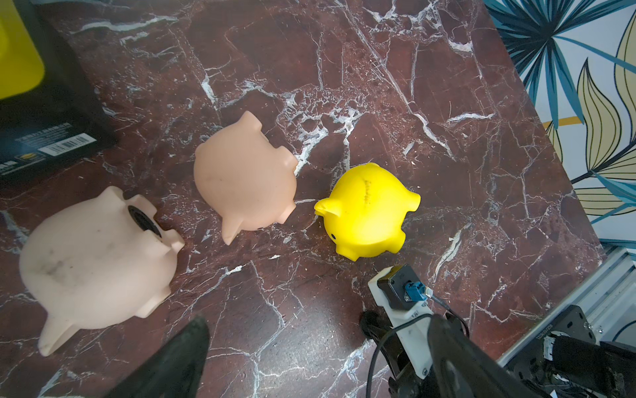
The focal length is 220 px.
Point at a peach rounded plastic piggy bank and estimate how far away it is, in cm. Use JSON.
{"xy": [98, 257], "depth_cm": 18.3}
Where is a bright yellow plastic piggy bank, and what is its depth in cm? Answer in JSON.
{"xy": [369, 202], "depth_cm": 25.4}
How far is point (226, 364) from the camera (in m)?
0.275
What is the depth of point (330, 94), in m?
0.376
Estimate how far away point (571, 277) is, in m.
0.443
